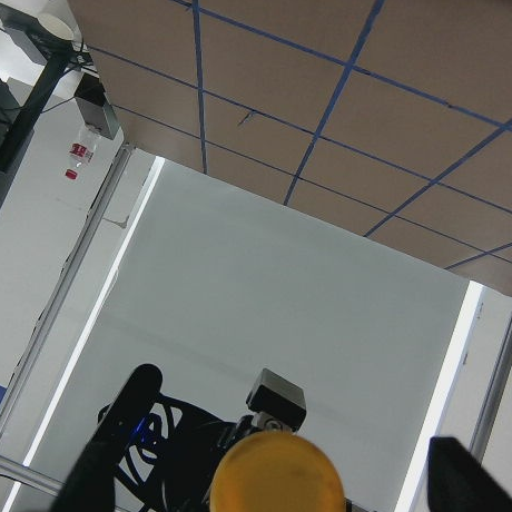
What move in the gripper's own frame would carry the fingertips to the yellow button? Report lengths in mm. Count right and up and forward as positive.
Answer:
1, -4, -10
